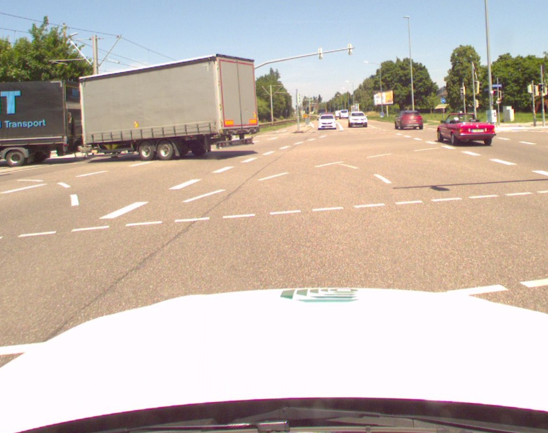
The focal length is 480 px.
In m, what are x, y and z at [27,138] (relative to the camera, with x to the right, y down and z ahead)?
(-10.90, -3.50, 21.85)

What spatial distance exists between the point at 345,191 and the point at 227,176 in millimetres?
4124

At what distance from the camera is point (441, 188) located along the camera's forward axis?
29.3 ft

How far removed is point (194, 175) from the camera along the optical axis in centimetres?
1293

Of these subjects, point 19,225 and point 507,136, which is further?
point 507,136

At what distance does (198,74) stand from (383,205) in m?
11.8

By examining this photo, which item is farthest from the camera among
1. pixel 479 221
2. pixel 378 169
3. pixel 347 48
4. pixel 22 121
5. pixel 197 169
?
pixel 347 48

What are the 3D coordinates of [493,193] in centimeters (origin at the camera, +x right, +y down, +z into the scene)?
(390, -38, 827)

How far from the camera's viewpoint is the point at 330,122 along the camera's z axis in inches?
1710

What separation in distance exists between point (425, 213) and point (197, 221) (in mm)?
3339

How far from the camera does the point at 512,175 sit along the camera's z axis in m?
10.4

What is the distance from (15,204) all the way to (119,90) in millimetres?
10835

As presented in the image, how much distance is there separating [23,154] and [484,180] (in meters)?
20.1

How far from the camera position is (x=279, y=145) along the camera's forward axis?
77.8ft

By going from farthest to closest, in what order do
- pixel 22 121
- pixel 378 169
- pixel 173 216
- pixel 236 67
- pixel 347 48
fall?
pixel 347 48, pixel 22 121, pixel 236 67, pixel 378 169, pixel 173 216

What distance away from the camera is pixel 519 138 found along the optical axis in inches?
862

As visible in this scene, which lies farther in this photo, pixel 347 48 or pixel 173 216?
pixel 347 48

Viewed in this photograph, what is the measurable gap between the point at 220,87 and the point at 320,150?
16.4ft

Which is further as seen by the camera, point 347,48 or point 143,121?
point 347,48

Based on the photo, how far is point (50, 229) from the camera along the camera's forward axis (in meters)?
7.33

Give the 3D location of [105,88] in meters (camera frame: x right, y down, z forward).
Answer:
(-6.99, -5.25, 19.75)

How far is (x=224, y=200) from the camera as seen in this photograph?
8.90 meters

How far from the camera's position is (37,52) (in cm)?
3744
